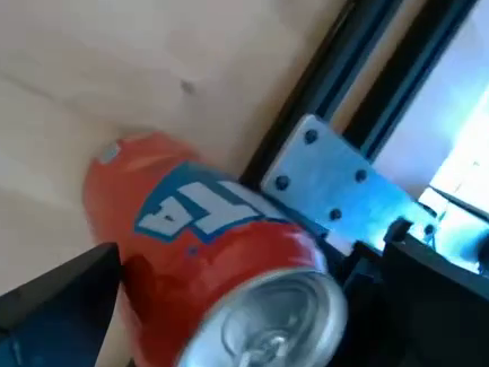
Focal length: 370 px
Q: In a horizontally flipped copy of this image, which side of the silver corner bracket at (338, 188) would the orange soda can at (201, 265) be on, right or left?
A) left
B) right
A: B
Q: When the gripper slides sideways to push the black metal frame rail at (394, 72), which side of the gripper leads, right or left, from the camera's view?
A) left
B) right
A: B
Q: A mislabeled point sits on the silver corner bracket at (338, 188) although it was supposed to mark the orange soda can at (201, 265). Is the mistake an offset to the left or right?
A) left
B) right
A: B
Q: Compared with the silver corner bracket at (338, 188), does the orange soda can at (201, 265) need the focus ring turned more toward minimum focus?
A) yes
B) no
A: A
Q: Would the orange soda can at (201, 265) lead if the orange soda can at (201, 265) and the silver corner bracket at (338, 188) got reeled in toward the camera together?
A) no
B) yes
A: B
